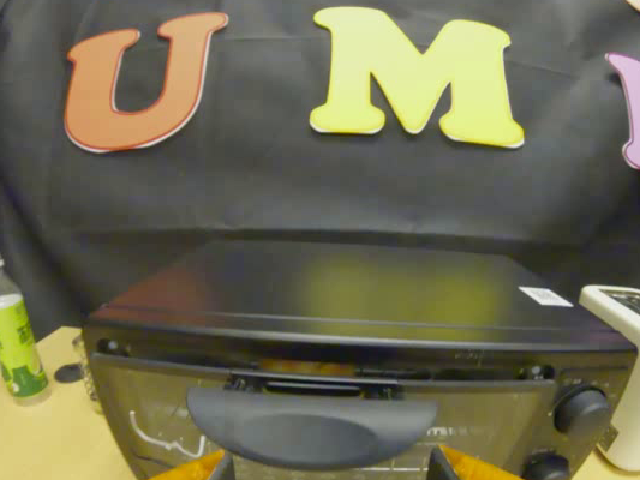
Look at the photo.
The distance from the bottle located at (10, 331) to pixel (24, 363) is 4.8 centimeters.
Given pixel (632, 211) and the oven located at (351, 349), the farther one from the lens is pixel (632, 211).
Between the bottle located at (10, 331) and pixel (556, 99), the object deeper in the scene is pixel (556, 99).
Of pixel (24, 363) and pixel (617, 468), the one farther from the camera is pixel (24, 363).
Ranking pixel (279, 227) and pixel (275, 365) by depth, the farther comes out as pixel (279, 227).
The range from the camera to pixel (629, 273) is 58.4 centimeters.
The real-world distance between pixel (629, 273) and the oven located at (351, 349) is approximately 70.9 centimeters.
